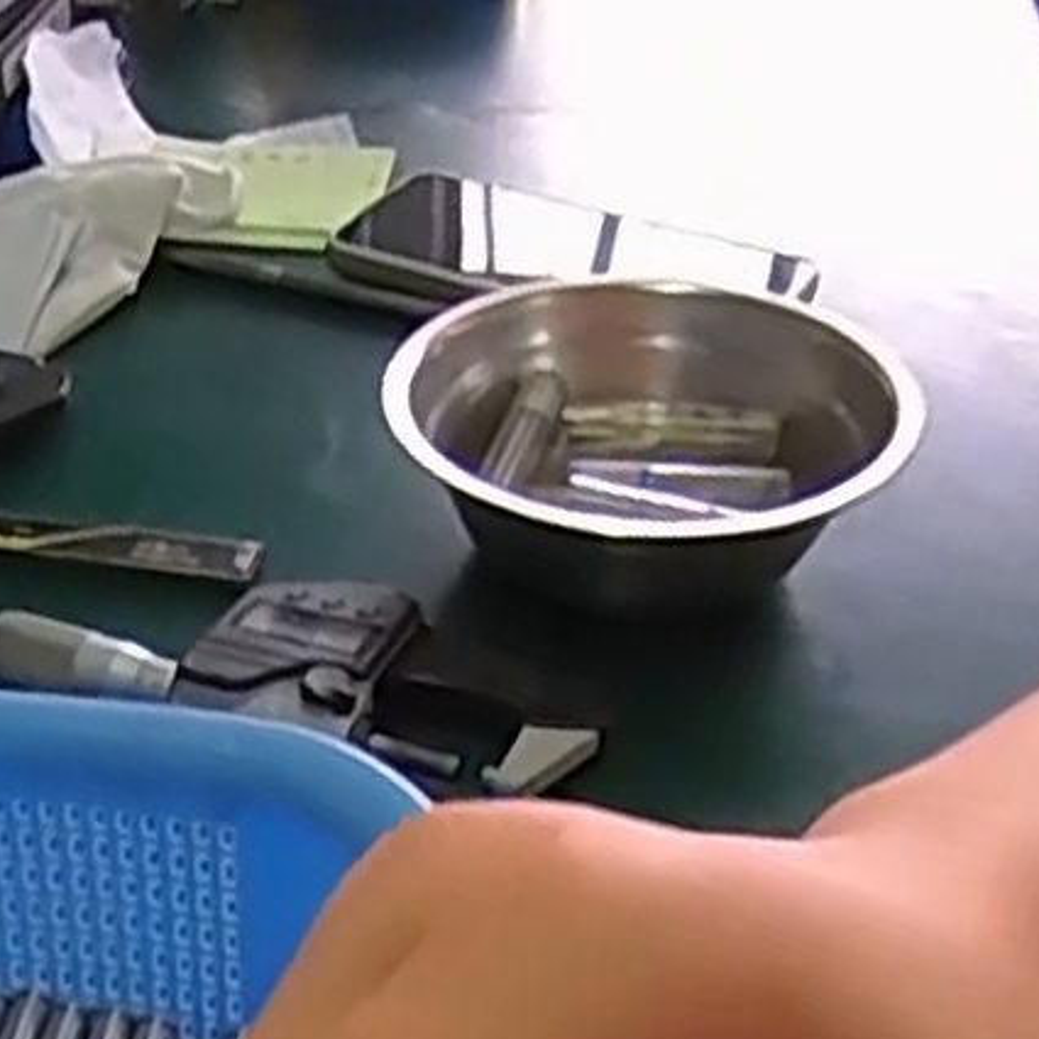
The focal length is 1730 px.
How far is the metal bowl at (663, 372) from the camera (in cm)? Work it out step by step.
Endpoints: (380, 417), (926, 417)
Real size ≈ 13.7 cm
Apparent size = 926 − 380 = 546 px
Depth = focal length × real size ÷ apparent size = 1730 × 13.7 ÷ 546 = 43.4 cm
